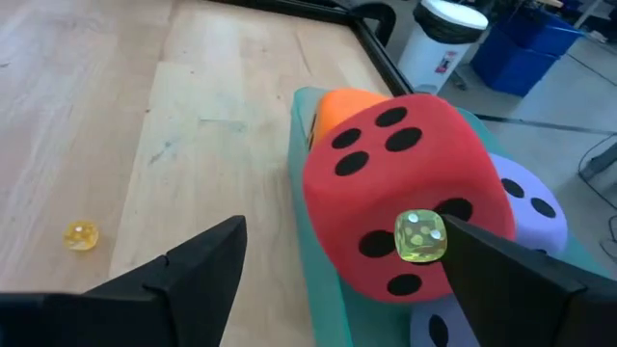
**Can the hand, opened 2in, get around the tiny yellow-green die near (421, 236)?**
Yes.

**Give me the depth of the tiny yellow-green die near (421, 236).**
10.0cm.

